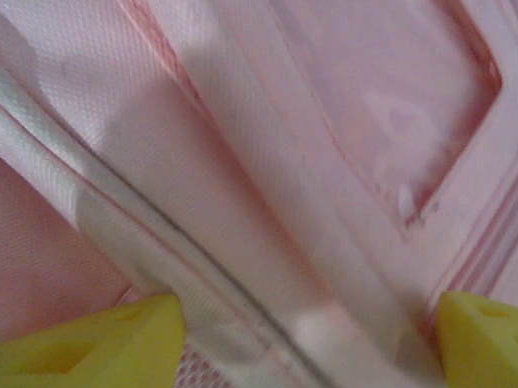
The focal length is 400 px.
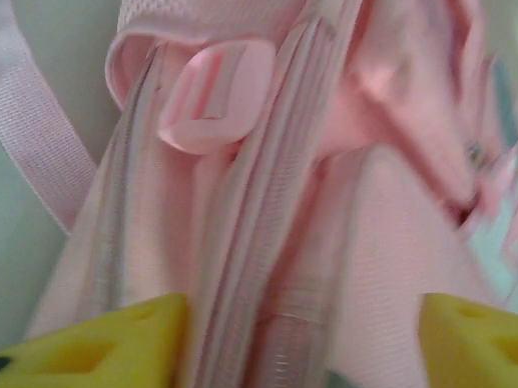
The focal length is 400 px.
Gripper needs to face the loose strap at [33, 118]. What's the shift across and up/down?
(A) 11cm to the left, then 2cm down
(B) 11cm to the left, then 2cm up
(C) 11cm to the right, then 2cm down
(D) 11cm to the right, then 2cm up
(B)
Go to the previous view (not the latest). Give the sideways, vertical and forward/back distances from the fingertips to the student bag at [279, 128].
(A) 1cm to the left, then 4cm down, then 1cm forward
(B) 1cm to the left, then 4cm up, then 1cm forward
(B)
